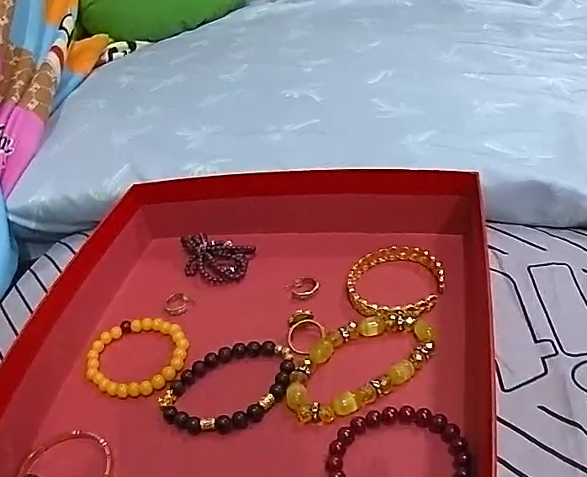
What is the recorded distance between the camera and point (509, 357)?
0.24 meters

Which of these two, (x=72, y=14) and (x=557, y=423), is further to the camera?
(x=72, y=14)

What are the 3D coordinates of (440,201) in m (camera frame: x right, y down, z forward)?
(0.092, -0.026, 0.324)

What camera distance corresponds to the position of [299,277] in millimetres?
319

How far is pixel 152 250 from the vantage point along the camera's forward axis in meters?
0.38

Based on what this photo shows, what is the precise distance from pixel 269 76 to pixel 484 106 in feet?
0.78

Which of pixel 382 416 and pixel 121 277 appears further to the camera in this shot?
pixel 121 277

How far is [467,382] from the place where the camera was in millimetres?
233

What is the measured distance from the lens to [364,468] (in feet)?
0.68

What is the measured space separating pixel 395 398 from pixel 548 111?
1.041 feet

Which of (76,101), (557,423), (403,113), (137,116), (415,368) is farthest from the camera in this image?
(76,101)

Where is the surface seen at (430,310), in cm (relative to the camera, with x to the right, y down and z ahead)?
(7.6, 3.9, 28.0)

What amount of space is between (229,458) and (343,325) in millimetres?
99

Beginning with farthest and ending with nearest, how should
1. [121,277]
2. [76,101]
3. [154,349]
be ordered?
[76,101], [121,277], [154,349]

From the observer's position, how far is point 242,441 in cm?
23.2

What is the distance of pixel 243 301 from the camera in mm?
316

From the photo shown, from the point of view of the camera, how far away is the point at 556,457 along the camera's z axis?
7.57 inches

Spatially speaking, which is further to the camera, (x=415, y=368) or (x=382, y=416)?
(x=415, y=368)

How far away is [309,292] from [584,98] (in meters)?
0.35

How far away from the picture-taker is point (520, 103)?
1.419 feet

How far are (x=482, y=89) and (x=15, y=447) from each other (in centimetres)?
47.0

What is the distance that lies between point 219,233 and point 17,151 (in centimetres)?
28.6

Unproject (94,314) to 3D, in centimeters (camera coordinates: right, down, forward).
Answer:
(-13.1, 4.3, 32.2)
